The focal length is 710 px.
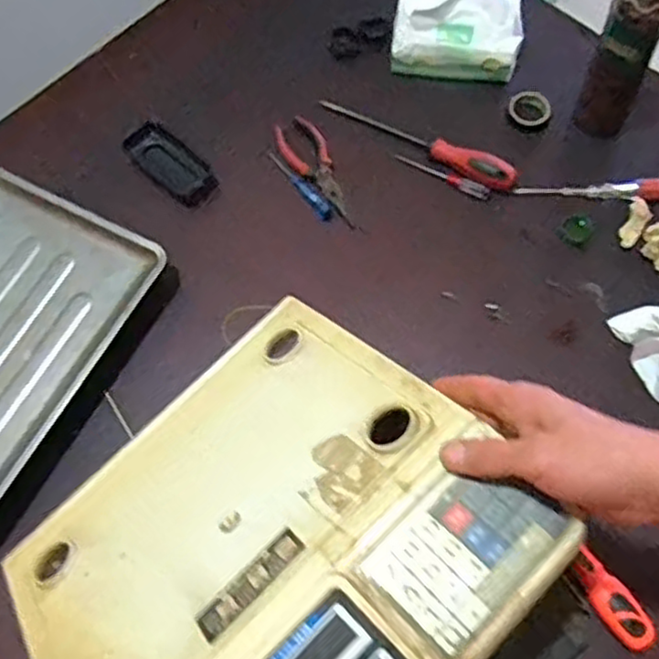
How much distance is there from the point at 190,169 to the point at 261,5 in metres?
0.234

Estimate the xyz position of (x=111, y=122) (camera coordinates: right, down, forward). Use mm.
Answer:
(-249, -237, 832)

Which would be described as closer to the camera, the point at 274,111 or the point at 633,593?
the point at 633,593

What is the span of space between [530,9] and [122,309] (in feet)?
2.012

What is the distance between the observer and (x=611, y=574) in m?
0.595

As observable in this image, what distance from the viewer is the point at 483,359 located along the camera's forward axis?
2.357ft

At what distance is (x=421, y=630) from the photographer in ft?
1.328

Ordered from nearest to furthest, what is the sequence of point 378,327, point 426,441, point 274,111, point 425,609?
point 425,609 → point 426,441 → point 378,327 → point 274,111

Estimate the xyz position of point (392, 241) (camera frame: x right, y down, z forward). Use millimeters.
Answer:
(68, -94, 761)

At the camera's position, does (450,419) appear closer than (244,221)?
Yes

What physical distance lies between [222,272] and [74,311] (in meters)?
0.154

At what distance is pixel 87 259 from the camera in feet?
2.462

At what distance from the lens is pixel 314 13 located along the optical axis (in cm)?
87.9

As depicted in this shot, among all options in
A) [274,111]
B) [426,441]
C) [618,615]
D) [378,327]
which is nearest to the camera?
[426,441]

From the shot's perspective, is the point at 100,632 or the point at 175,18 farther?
the point at 175,18

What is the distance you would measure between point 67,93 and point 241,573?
63.3 cm

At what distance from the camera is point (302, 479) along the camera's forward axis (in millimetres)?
480

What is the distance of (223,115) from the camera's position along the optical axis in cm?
82.9

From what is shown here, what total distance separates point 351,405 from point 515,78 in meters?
0.538

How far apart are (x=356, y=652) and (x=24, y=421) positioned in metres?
0.439

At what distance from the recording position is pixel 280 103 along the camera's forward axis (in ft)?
2.727

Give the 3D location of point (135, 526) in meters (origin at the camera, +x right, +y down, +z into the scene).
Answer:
(-0.143, 0.146, 0.531)

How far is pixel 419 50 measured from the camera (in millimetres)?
813
